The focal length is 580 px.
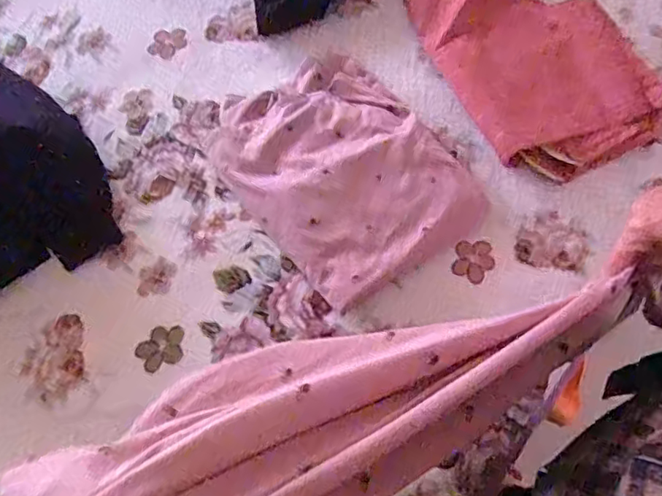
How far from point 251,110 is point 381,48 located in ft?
0.702

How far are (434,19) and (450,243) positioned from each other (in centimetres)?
37.1

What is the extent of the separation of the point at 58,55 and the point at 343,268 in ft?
1.812

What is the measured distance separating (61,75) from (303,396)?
699mm

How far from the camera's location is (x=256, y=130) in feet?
2.513

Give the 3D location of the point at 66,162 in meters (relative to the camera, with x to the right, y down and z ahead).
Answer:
(-0.341, -0.111, 0.752)

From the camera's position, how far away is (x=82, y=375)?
2.253 ft

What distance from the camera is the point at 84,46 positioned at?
87.1cm

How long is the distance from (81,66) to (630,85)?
30.63 inches

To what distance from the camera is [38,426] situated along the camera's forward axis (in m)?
0.672

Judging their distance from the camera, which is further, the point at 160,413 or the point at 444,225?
the point at 444,225

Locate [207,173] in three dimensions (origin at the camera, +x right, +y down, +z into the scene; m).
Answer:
(-0.167, -0.100, 0.786)

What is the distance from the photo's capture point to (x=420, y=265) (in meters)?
0.709

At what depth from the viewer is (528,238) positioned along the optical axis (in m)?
0.736

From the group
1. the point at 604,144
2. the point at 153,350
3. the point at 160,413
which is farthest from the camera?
the point at 604,144

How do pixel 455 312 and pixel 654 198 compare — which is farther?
pixel 455 312

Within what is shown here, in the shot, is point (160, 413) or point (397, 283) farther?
point (397, 283)

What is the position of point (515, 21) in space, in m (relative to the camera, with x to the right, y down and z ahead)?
(0.265, -0.325, 0.835)

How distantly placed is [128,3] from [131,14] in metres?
0.022

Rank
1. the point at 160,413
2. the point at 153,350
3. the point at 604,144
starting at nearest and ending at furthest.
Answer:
the point at 160,413 → the point at 153,350 → the point at 604,144

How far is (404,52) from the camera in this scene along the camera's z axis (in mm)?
827

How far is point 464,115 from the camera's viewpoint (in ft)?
2.591

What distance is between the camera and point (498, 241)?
730mm
